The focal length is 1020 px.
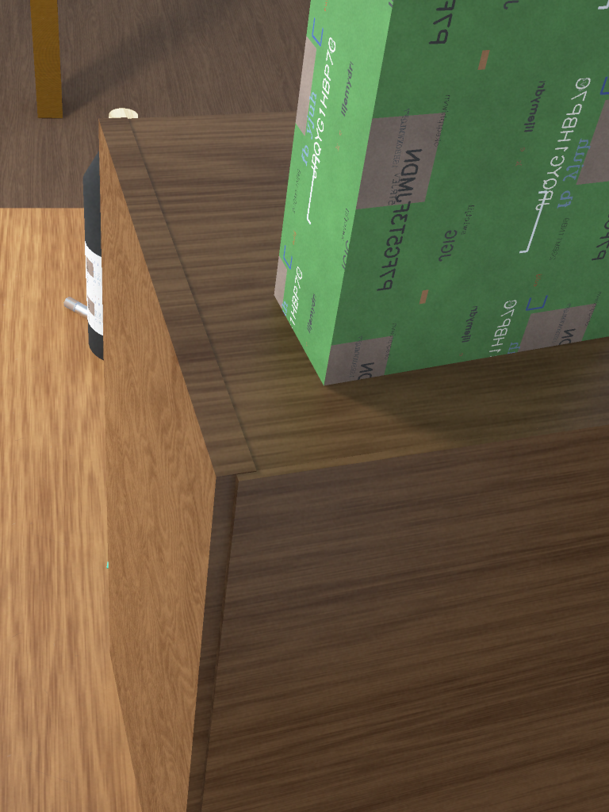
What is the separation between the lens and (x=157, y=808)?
2.437 feet

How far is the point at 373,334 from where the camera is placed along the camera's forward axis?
1.410 ft

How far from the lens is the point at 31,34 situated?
3294 millimetres

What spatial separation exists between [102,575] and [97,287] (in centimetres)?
34.4

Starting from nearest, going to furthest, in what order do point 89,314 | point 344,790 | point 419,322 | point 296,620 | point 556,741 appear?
point 419,322 < point 296,620 < point 344,790 < point 556,741 < point 89,314

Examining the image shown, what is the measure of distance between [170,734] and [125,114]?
0.68 meters

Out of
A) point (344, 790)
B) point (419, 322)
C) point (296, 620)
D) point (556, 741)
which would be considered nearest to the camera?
point (419, 322)

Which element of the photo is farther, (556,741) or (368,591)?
(556,741)

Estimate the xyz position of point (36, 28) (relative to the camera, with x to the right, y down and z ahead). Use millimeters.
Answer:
(-720, -1013, 2740)

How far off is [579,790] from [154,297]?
530 mm

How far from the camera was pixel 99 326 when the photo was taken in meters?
1.22

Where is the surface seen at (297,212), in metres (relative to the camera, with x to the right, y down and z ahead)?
(-0.003, -0.082, 0.436)

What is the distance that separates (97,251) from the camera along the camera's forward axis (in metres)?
1.14

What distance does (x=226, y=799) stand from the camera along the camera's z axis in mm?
595

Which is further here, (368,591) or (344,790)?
(344,790)

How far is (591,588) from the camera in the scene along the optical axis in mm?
549

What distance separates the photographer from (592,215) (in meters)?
0.43

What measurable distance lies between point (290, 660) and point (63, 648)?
1.697 feet

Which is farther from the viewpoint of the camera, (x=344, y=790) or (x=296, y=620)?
(x=344, y=790)

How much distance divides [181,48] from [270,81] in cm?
33.6

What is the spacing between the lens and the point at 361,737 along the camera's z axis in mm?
592

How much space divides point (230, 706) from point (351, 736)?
10.1 centimetres

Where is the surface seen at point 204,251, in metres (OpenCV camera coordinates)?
(-0.049, -0.076, 0.502)
